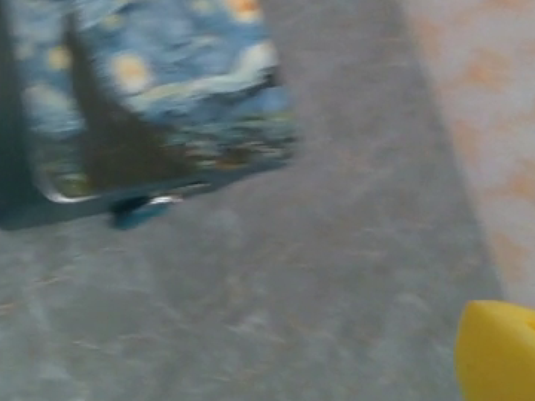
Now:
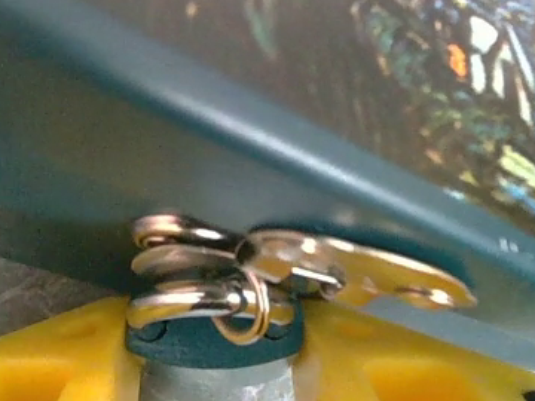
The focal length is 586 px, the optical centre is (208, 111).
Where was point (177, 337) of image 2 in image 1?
moved
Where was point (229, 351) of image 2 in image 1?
moved
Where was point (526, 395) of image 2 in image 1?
on the gripper
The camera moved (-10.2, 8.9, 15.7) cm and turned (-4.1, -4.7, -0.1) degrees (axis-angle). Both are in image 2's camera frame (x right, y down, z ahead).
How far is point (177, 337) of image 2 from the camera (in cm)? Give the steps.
Match in image 1: it moved, so can't triangulate
Depth by eye ≈ 8.1 cm
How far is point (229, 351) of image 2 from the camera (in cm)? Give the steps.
Match in image 1: it moved, so can't triangulate
Depth by eye ≈ 8.2 cm
